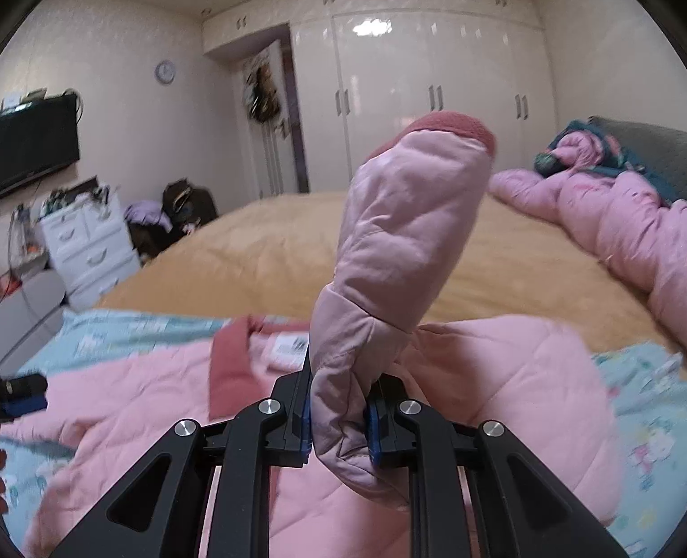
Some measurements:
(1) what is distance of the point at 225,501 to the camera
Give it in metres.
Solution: 0.039 metres
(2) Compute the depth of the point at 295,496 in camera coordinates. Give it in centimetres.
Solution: 18.6 centimetres
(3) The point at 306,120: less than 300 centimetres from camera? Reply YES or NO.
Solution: YES
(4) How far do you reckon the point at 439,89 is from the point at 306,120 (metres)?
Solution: 1.194 metres
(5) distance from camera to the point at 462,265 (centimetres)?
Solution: 60.1 centimetres
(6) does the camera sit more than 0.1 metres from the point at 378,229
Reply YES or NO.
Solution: NO
